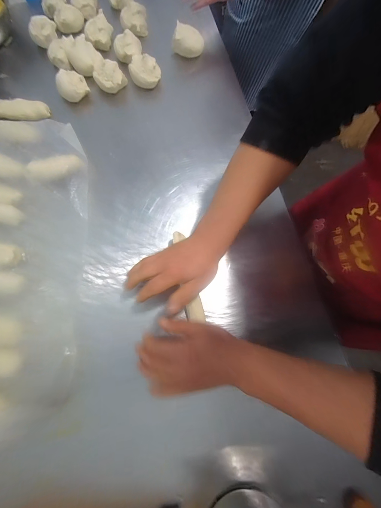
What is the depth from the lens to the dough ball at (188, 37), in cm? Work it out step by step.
Opposite edges: (188, 24), (188, 59)
True size across the view ≈ 8.8 cm
Size in the image = 59 - 24 = 35 px
Focal length ≈ 230 px
Distance from the camera = focal length × true size / size in the image = 230 × 8.8 / 35 = 57.8 cm
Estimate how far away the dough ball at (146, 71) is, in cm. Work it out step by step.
Opposite edges: (144, 53), (144, 89)
True size across the view ≈ 8.8 cm
Size in the image = 89 - 53 = 36 px
Distance from the camera = focal length × true size / size in the image = 230 × 8.8 / 36 = 56.2 cm
